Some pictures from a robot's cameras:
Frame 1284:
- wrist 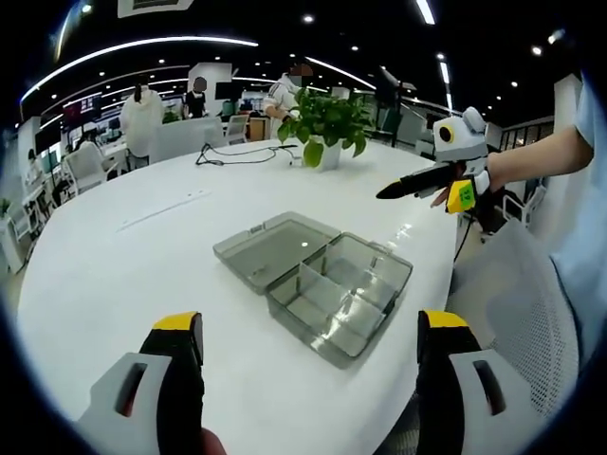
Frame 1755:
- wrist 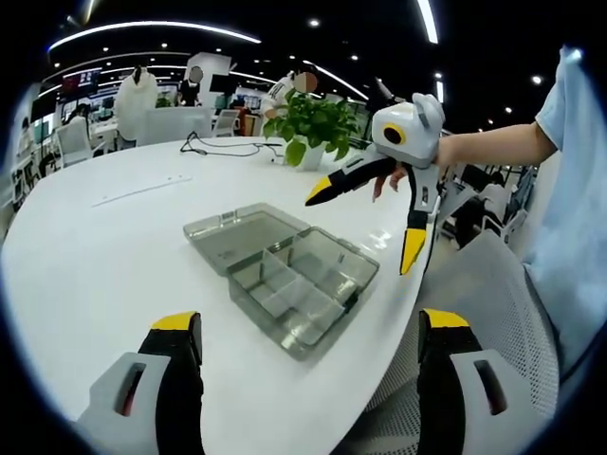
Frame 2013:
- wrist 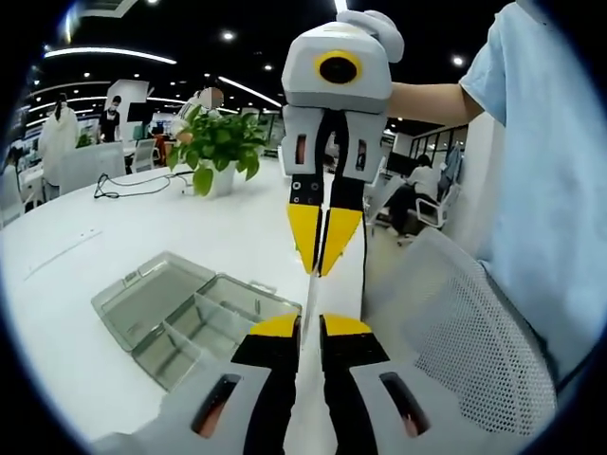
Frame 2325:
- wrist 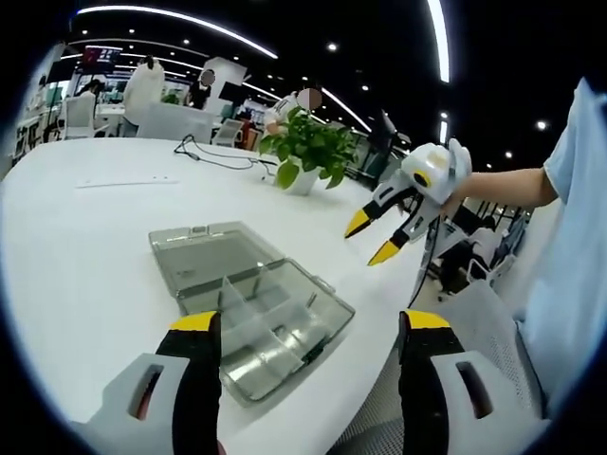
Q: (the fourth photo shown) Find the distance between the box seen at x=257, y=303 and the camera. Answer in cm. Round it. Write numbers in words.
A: Twenty-three centimetres
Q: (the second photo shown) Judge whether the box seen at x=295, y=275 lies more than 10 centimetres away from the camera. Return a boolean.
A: True
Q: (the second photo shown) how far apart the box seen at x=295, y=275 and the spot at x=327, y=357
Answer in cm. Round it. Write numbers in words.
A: Ten centimetres
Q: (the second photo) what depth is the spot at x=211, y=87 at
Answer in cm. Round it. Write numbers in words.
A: Two hundred sixty-four centimetres
